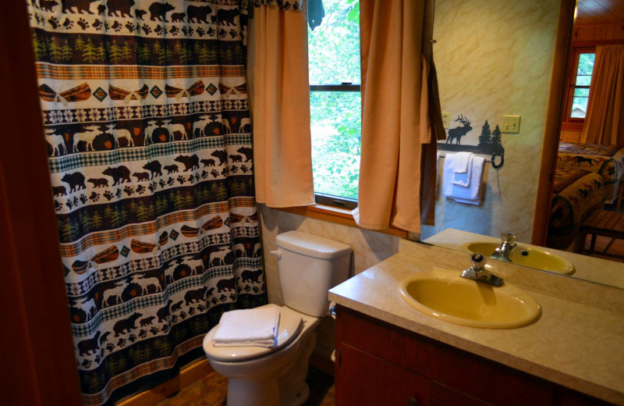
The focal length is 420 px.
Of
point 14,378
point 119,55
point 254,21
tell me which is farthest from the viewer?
point 254,21

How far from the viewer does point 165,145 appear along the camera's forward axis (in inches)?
82.4

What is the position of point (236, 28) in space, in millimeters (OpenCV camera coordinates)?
(-403, -933, 2244)

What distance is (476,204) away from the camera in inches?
68.1

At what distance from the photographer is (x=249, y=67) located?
7.78 ft

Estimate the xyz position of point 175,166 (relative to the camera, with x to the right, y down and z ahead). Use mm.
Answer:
(-695, -185, 2141)

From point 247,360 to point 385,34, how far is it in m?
1.51

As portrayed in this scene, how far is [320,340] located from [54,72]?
6.20ft

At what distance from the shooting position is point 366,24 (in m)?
1.79

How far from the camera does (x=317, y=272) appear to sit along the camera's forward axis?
6.93ft

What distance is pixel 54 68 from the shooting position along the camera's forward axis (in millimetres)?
1684

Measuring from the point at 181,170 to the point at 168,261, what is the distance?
477 mm

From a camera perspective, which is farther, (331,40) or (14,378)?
(331,40)

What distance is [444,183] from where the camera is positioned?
1801 mm

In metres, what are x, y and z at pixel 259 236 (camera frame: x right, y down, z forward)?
(-0.32, 0.20, 2.56)

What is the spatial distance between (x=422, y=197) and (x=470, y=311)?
20.0 inches

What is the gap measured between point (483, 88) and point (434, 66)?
0.21 metres

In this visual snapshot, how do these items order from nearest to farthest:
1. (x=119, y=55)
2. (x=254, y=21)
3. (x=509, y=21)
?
(x=509, y=21) < (x=119, y=55) < (x=254, y=21)

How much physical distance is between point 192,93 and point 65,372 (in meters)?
1.95

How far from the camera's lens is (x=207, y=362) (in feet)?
8.10

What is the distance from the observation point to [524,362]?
3.78 ft
